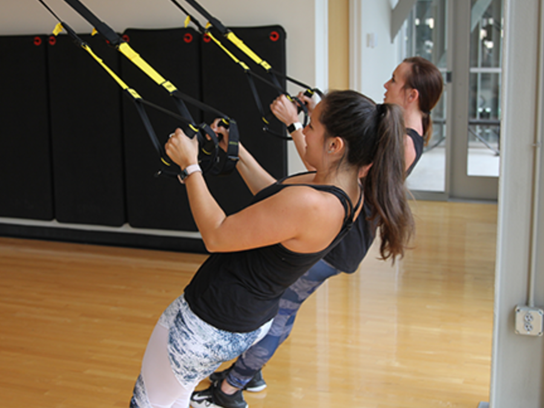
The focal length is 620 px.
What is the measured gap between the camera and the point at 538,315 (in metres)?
2.37

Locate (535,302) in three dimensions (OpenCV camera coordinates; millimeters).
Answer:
(1009, 377, 2412)

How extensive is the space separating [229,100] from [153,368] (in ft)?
10.6

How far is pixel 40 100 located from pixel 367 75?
10.1ft

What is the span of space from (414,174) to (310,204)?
19.7 feet

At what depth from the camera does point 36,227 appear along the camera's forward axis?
18.1 feet

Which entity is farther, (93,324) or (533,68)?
(93,324)

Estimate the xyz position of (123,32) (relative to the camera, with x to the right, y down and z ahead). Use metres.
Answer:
(-1.19, -1.37, 4.96)

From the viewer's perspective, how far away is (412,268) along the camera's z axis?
4.61 meters

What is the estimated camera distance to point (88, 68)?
4.97 m

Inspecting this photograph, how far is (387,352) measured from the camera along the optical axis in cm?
318

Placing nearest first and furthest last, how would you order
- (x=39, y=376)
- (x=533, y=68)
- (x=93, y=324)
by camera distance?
(x=533, y=68), (x=39, y=376), (x=93, y=324)

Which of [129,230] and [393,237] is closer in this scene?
[393,237]

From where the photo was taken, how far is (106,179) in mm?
5101

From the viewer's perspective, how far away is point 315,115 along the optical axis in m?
1.69

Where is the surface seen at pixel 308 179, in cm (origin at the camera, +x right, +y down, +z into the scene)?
(11, -8, 193)

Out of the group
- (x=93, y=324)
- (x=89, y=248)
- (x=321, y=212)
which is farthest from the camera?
(x=89, y=248)

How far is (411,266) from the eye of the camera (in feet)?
15.2

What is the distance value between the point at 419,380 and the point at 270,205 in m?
1.70

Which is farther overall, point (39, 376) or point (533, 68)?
point (39, 376)

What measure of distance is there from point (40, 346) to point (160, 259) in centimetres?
167

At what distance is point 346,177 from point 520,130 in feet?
3.27

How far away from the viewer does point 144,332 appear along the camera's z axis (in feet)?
11.3
